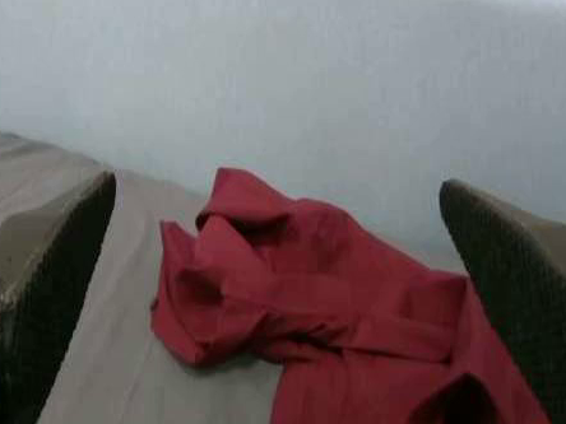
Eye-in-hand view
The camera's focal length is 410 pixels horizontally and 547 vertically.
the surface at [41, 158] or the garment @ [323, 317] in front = The garment @ [323, 317]
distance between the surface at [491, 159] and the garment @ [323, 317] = 490 millimeters
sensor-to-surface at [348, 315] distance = 420 millimeters
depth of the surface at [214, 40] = 724 millimeters
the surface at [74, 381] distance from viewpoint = 346 millimeters
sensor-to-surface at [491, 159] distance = 751 millimeters
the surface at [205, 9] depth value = 713 millimeters
